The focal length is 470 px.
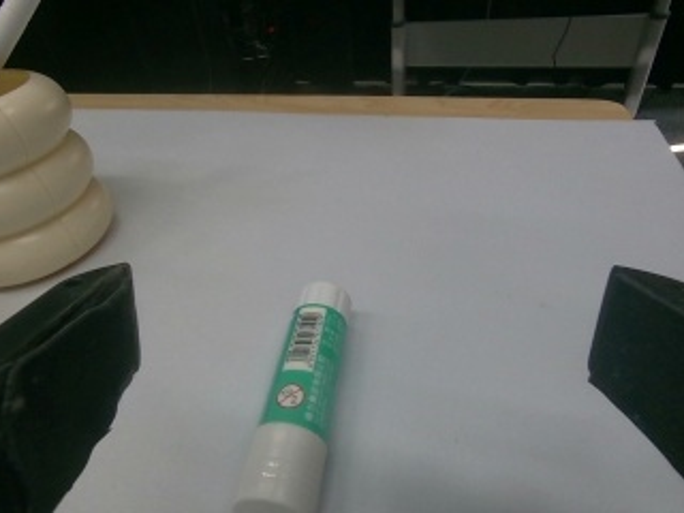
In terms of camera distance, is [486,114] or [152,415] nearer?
[152,415]

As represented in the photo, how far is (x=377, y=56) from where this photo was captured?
1811mm

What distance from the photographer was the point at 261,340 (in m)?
0.214

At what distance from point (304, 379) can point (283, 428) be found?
2.0 centimetres

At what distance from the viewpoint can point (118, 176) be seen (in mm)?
357

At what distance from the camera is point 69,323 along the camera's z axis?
2.44 inches

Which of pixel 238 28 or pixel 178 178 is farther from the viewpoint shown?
pixel 238 28

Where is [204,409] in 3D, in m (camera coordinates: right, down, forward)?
(-0.057, 0.063, 0.188)

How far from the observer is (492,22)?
59.19 inches

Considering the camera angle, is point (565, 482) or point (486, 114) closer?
point (565, 482)

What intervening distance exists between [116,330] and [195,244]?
8.31 inches

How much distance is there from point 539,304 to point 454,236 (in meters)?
0.063

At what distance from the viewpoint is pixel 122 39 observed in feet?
4.937

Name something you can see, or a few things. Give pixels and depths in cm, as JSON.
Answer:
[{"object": "green-and-white glue stick", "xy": [298, 390], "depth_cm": 16.2}]

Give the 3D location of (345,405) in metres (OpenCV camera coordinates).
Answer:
(0.001, 0.059, 0.186)

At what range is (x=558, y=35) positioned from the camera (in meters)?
1.482

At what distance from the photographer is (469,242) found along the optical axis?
260 millimetres

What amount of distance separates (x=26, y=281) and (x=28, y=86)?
10.5 cm
